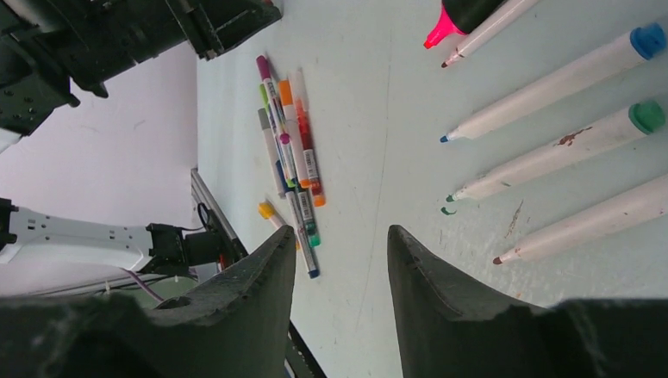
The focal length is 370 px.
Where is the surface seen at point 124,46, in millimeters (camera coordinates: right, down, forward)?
(-193, -131, 343)

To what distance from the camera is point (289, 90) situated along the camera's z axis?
40.8 cm

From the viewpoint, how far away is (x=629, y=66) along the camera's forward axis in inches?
5.46

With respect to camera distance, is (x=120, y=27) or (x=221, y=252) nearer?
(x=120, y=27)

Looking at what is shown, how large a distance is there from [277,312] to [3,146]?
1.332 feet

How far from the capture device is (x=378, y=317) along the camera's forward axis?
0.310 m

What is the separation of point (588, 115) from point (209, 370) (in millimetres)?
175

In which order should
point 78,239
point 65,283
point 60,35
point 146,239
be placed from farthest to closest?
point 65,283
point 146,239
point 78,239
point 60,35

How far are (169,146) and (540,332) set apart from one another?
3.236ft

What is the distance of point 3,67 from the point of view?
316mm

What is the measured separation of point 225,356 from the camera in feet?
0.207

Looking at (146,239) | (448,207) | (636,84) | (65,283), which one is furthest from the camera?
(65,283)

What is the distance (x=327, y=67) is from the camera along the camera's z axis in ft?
1.117

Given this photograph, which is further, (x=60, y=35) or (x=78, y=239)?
(x=78, y=239)

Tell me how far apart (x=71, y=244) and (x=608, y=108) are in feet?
2.068

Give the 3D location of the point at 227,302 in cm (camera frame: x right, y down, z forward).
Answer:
(-2.1, 2.3, 7.5)

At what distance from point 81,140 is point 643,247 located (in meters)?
0.969

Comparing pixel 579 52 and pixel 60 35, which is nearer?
pixel 579 52

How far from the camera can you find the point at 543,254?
0.580ft

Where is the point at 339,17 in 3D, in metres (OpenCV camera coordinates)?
(0.005, -0.147, 0.316)

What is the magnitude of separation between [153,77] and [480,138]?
0.831 m

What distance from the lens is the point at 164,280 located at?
892 millimetres

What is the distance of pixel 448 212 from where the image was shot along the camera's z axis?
0.233 metres
